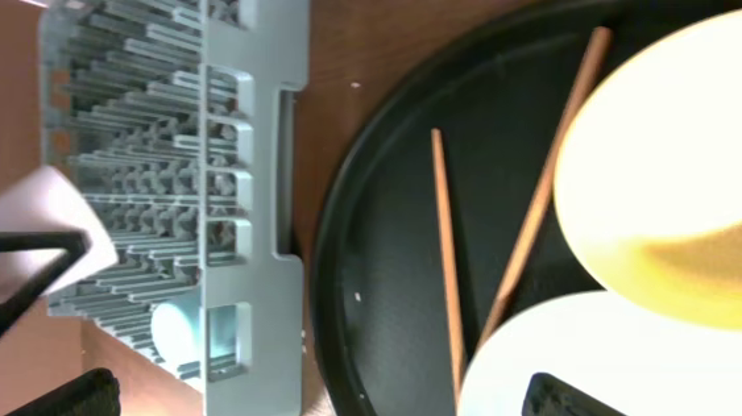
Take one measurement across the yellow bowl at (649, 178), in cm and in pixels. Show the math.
True size ≈ 10.9 cm
Edges: (649, 46), (649, 308)
Apparent size = 308 - 46 = 262 px
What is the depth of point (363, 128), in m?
0.32
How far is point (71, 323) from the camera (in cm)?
87.7
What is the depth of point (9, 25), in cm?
75.8
